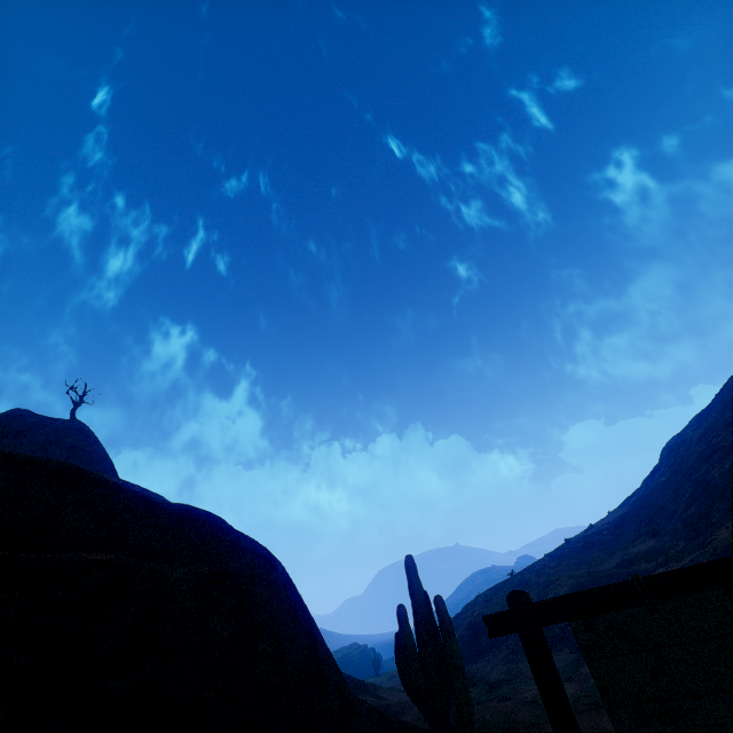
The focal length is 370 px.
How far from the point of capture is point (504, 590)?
120 ft

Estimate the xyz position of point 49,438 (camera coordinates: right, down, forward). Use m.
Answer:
(-21.72, 4.91, 25.14)

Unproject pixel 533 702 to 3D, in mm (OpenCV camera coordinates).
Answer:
(5645, 11386, 12414)

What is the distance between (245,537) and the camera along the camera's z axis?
8.68 meters

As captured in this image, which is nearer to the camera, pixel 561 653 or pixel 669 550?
pixel 561 653

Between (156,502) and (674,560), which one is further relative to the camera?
(674,560)

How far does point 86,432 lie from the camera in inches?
1089

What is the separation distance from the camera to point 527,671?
64.7 ft

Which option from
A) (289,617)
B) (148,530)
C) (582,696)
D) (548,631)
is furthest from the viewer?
(548,631)

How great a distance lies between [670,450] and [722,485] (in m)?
22.2

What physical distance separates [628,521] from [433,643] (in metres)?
33.9

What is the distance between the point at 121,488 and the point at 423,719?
13.9 metres

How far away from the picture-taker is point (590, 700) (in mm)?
10570

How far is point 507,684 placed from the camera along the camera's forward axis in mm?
17672

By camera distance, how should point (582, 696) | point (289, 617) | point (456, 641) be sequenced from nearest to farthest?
point (289, 617), point (456, 641), point (582, 696)

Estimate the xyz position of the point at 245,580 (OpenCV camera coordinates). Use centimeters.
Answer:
(-232, 409, 702)

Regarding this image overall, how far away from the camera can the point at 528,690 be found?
590 inches

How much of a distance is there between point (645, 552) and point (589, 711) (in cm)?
1938

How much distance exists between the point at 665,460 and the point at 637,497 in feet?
16.3

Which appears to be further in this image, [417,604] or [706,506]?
[706,506]

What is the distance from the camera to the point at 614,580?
22.9m

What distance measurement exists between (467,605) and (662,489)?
79.5 feet

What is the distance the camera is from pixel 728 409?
31.7 meters
